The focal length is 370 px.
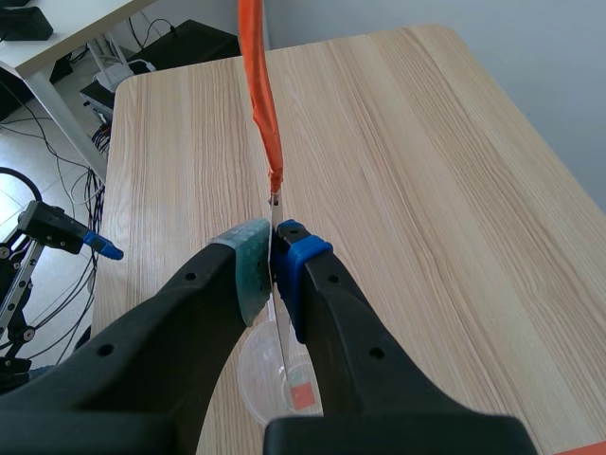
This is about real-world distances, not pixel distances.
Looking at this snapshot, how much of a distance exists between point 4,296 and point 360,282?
33.7cm

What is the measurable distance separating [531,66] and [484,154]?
1.057 feet

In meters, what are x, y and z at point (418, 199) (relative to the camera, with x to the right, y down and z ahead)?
(0.140, -0.033, 0.472)

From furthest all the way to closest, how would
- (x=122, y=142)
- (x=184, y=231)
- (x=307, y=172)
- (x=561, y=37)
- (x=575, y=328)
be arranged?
(x=561, y=37), (x=122, y=142), (x=307, y=172), (x=184, y=231), (x=575, y=328)

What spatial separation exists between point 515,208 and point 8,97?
2.149 m

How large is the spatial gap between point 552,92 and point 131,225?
760 millimetres

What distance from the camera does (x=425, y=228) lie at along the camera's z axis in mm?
447

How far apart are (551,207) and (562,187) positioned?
0.040m

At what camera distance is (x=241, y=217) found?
47.0 cm

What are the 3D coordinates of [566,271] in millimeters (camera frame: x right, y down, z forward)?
(287, 51, 408)

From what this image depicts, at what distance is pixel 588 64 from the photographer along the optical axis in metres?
0.628

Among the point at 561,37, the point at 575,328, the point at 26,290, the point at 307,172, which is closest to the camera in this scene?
the point at 26,290

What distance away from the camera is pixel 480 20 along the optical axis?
2.290ft

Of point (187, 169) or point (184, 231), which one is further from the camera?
point (187, 169)

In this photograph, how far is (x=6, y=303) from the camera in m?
0.312

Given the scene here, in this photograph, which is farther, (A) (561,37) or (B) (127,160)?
(A) (561,37)

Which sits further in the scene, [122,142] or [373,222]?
[122,142]

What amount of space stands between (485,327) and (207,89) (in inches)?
20.88

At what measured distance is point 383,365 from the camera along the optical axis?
0.209 feet

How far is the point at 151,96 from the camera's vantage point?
0.603 metres

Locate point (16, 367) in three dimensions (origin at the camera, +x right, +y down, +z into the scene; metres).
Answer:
(-0.261, 0.126, 0.326)

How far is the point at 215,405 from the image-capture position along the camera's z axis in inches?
13.86

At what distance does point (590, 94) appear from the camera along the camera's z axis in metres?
0.646
